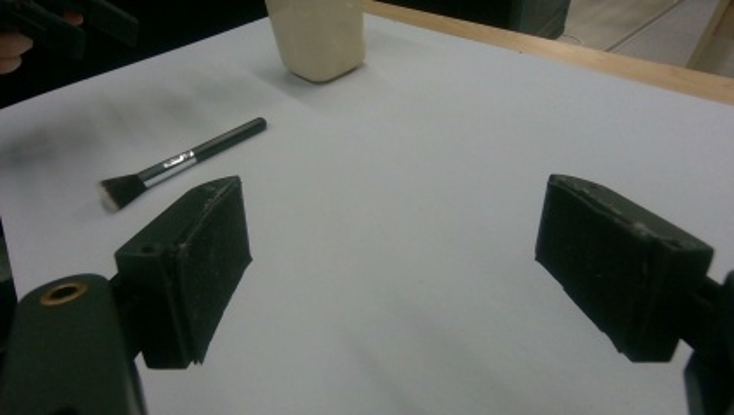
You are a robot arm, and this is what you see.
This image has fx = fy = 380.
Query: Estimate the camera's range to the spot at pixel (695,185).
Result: Around 24.7cm.
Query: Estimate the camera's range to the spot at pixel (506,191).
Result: Around 26.5cm.
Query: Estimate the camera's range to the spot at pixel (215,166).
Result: Around 32.5cm.
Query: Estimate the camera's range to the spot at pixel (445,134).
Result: Around 32.4cm.
